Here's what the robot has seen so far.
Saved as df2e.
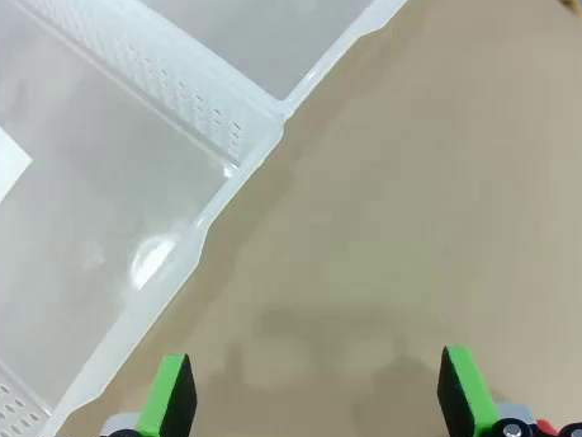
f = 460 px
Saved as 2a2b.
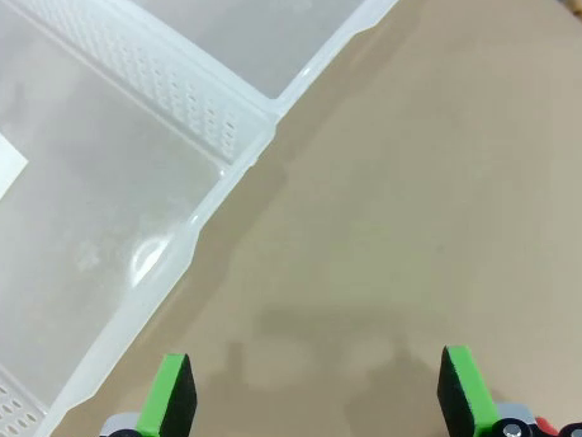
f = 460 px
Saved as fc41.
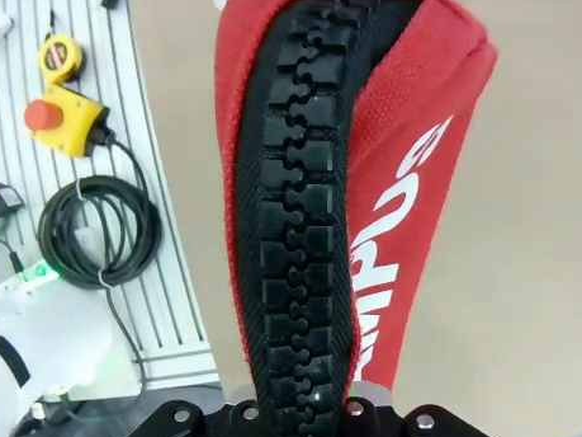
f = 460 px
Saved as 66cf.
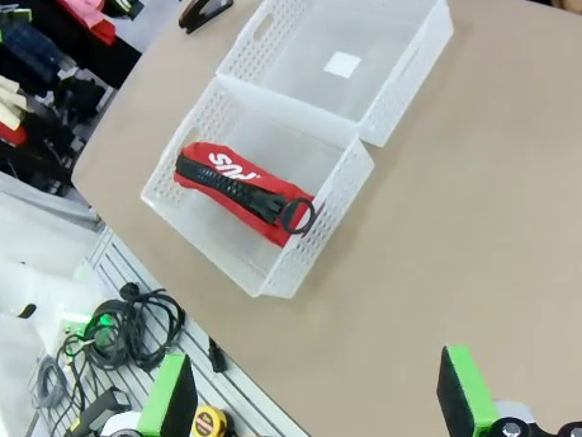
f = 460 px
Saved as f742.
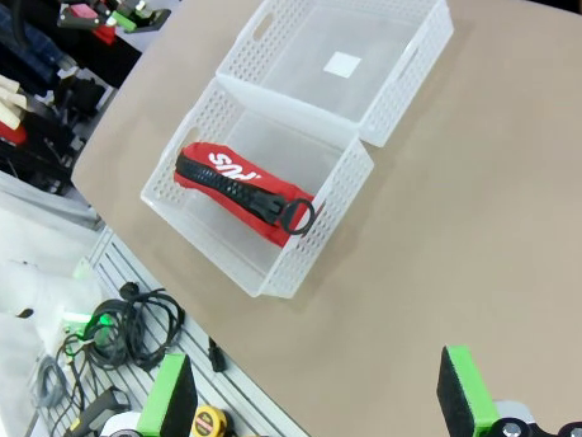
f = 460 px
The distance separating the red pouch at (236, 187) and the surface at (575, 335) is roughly 38.8 cm.
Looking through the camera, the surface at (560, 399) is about 34.8 cm away.
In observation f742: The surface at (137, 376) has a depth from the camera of 84.0 cm.
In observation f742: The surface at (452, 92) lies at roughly 52.0 cm from the camera.
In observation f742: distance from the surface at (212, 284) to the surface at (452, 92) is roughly 40.2 cm
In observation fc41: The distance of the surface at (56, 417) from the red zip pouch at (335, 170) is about 67.4 cm.
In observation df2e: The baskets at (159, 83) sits 24.3 cm from the camera.
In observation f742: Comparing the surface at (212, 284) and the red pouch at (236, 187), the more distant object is the surface at (212, 284).
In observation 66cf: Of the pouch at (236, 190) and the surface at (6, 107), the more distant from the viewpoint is the surface at (6, 107).
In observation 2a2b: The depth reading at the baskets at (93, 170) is 25.8 cm.
